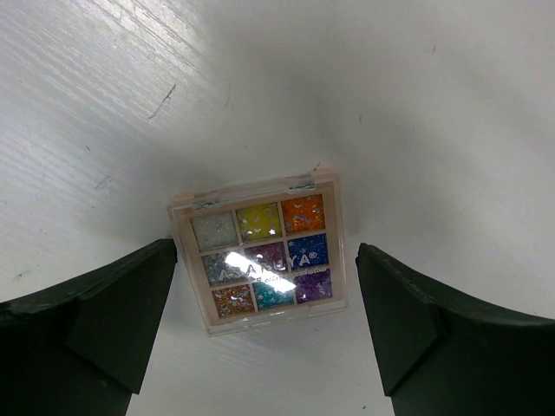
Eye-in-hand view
Prompt: Camera distance of the eyeshadow palette seen at (x=261, y=263)? Use inches.
Response: Looks like 6.3 in.

Prompt: distance from camera to point (x=198, y=235)? Use inches.
Response: Depth: 5.9 in.

Prompt: How far from the camera would you say point (x=302, y=74) is? Use inches.
Response: Point (x=302, y=74) sits about 5.1 in away.

Prompt: What's the depth to point (x=213, y=76)? Use inches.
Response: Depth: 5.0 in.

Prompt: How far from the camera would you say point (x=315, y=182) is? Use inches.
Response: 5.8 in, roughly.

Prompt: Check whether the distance from the camera to point (x=113, y=112) exceeds 9 in.
Response: Nope

